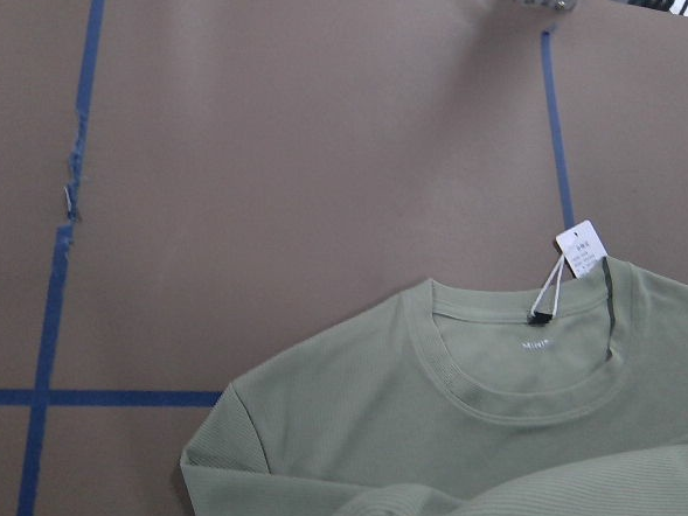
> between point [432, 8] and point [160, 266] which is further from camera
point [432, 8]
> between point [65, 206] and point [303, 15] which is further from camera
point [303, 15]
> between point [540, 160] and point [8, 363] which is further from camera
point [540, 160]
> Depth estimate for point [543, 215], please. Use centimetres.
46.8 cm
> Let me check the distance from point [303, 15] to point [543, 215]. Use centimetres.
27.0 cm
> How much distance lies between point [65, 206] and point [540, 160], point to point (centimetres)?
38.7 cm
